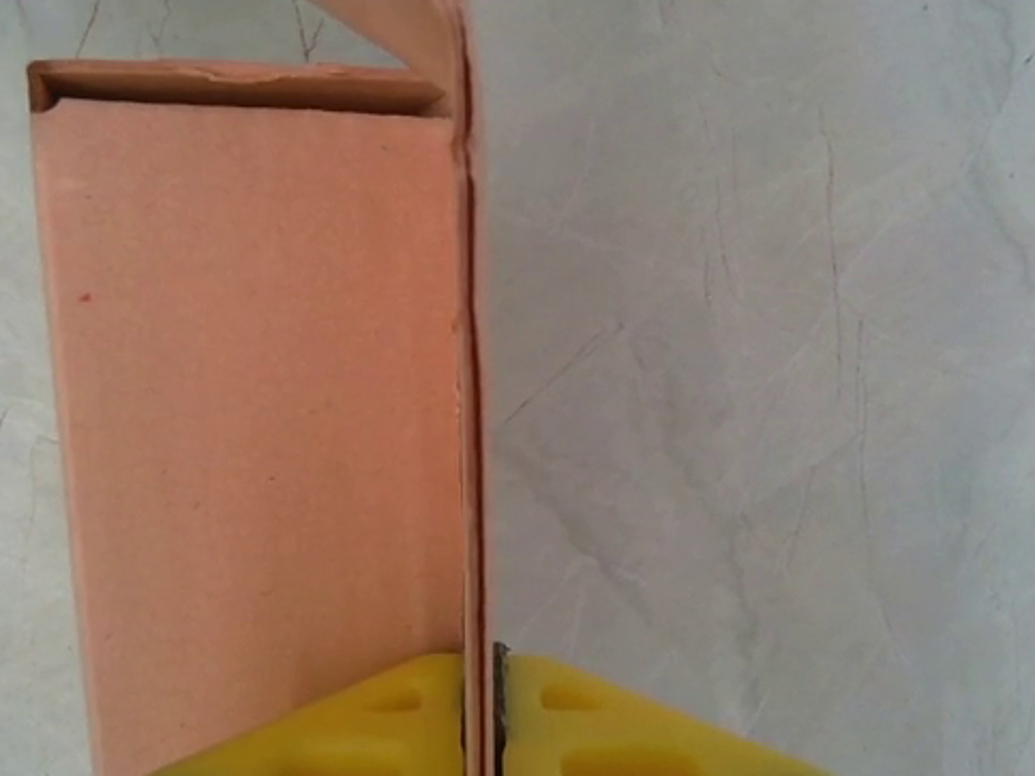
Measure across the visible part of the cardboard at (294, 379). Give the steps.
Actual size: about 3.8 cm
Opposite edges: (59, 386), (479, 375)
Apparent size = sqrt((479 - 59)^2 + (386 - 375)^2) = 420 px
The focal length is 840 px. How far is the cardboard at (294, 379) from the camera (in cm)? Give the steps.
Depth = focal length * actual size / apparent size = 840 * 3.8 / 420 = 7.6 cm
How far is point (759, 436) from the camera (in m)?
0.21
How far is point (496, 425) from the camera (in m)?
0.20
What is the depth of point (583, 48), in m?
0.19
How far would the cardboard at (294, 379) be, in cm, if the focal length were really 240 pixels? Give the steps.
Depth = focal length * actual size / apparent size = 240 * 3.8 / 420 = 2.2 cm
